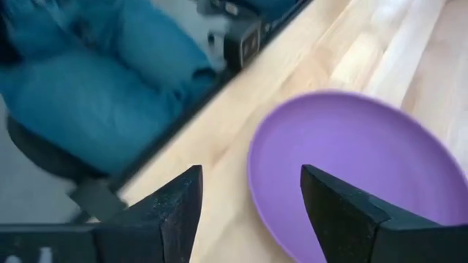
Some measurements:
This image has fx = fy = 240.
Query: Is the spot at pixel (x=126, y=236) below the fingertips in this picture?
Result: yes
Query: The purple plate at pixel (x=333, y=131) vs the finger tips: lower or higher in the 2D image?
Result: higher
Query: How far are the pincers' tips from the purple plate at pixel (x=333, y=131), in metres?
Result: 0.189m
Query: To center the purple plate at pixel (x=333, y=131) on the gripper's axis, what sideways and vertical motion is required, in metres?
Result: 0.104m to the right; 0.035m down
